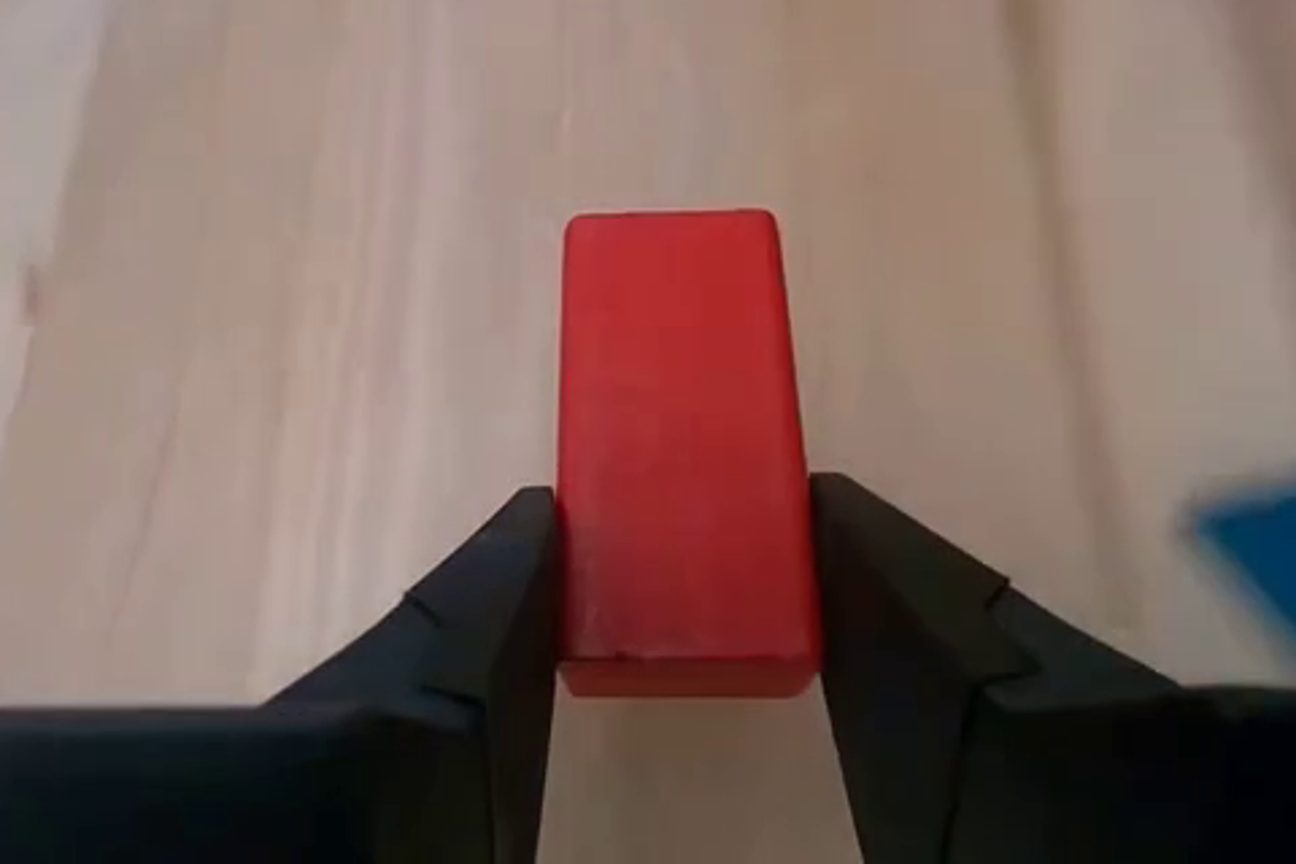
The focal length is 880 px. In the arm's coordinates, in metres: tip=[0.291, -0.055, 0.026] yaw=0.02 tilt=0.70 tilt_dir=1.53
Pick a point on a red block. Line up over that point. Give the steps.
Red block: pixel (684, 446)
Going straight down, the gripper lands at: (660, 543)
Gap right in the image ≈ 0.000 m
Gap up in the image ≈ 0.008 m
Image right, in the arm's axes = (cos(yaw), sin(yaw)) = (cos(0.02), sin(0.02)) = (1.000, 0.020)
Image up, in the arm's axes = (-sin(yaw), cos(yaw)) = (-0.020, 1.000)
Move = gap right * image right + gap up * image up = 0.000 * (1.000, 0.020) + 0.008 * (-0.020, 1.000) = (0.000, 0.008) m
New position = tip + move = (0.291, -0.055) + (0.000, 0.008) = (0.291, -0.047) m
Length of the move = sqrt(0.000^2 + 0.008^2) = 0.008 m
Lined up to begin with (within 0.02 m)? 0.008 < 0.02, so yes
